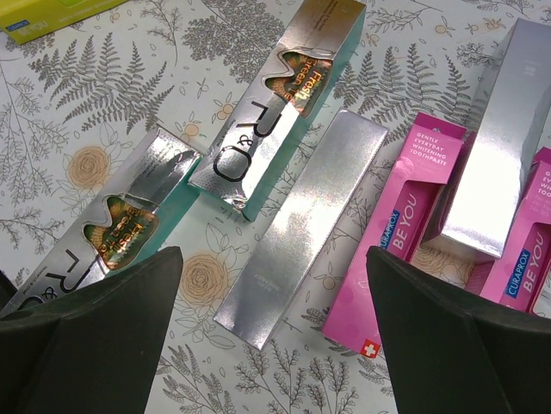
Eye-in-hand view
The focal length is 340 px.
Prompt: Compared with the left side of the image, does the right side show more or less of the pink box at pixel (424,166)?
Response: more

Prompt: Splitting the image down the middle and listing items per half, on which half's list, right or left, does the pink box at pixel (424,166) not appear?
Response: left

